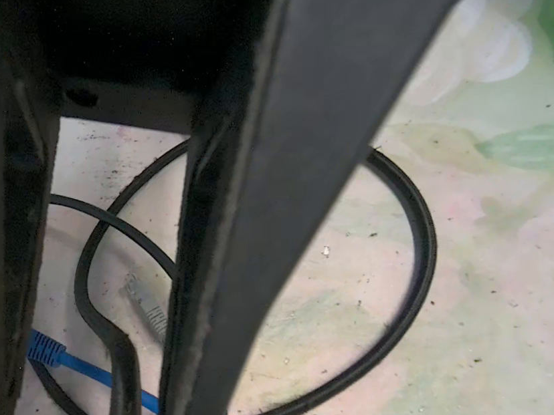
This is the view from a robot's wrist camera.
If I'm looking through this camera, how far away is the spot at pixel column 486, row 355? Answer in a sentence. The camera is 22.2 centimeters from the spot at pixel column 486, row 355.
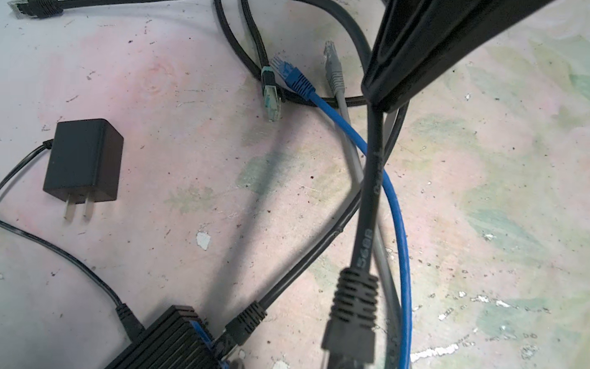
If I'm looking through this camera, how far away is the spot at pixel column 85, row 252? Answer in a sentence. The camera is 18.9 centimeters from the spot at pixel column 85, row 252.
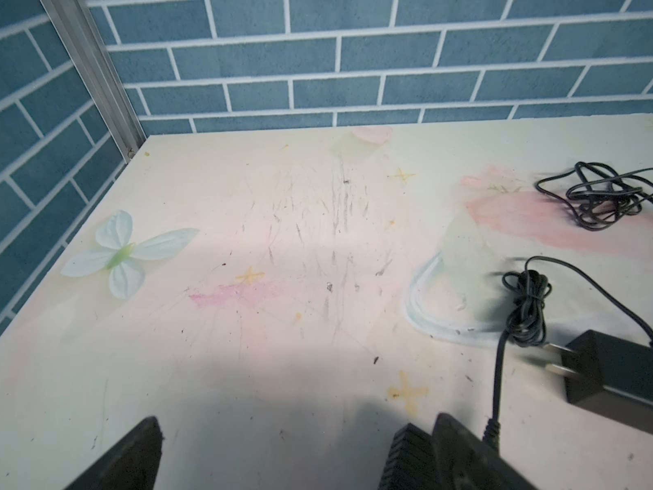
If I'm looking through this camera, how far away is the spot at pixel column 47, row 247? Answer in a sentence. The camera is 27.5 centimeters from the spot at pixel column 47, row 247.
